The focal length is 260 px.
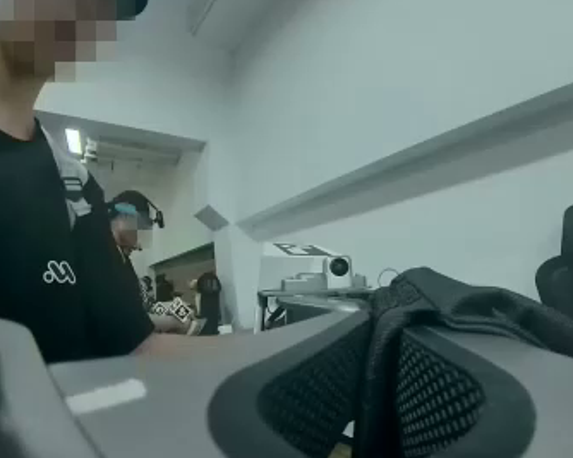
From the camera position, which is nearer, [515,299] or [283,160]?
[515,299]

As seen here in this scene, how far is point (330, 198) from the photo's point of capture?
135.3 cm

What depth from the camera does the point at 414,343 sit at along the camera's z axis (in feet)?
0.263

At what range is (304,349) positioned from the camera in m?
0.082

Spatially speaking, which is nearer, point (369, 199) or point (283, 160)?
point (369, 199)

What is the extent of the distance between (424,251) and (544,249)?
44.7 centimetres

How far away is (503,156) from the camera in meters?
0.637

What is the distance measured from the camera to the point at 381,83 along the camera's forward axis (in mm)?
905

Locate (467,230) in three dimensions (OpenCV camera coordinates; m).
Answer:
(0.624, 0.022, 0.761)

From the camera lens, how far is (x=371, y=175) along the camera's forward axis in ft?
3.661

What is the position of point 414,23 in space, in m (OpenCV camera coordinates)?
(0.451, -0.832, 0.754)

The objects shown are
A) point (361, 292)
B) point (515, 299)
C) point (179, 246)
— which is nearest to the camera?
point (515, 299)

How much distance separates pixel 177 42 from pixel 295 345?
278.9 cm

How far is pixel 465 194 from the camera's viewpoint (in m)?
0.761

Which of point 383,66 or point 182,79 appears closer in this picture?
point 383,66

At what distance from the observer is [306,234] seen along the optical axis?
1.516m

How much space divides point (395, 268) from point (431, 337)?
1038mm

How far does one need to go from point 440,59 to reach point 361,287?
3.002ft

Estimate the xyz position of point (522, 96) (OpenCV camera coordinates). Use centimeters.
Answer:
(64.3, -37.5, 46.4)

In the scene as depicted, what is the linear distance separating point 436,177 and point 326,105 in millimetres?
658

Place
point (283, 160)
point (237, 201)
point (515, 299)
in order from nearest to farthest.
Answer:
1. point (515, 299)
2. point (283, 160)
3. point (237, 201)

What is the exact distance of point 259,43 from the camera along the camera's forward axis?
1.871m

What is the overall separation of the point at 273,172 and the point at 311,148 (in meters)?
0.359
